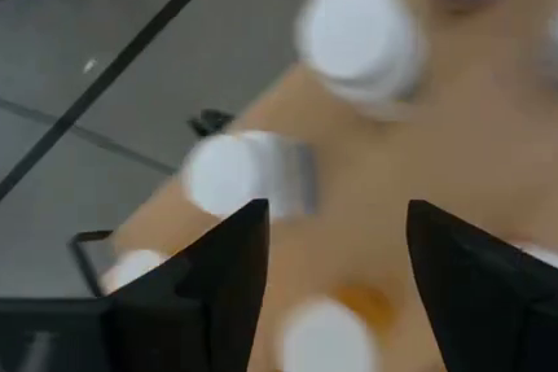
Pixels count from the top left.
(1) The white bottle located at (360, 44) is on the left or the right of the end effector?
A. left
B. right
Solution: B. right
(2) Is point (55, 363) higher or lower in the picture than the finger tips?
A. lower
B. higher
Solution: A. lower
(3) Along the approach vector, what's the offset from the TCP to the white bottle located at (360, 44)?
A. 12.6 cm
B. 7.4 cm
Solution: B. 7.4 cm
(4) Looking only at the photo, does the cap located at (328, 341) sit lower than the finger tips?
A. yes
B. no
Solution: A. yes
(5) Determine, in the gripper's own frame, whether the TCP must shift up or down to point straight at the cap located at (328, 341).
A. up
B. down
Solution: B. down
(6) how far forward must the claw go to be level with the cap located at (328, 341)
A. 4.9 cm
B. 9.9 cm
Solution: A. 4.9 cm
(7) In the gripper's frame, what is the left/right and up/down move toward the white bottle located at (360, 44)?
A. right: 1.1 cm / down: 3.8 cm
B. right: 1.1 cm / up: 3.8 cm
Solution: B. right: 1.1 cm / up: 3.8 cm
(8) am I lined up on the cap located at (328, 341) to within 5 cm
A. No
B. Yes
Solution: A. No
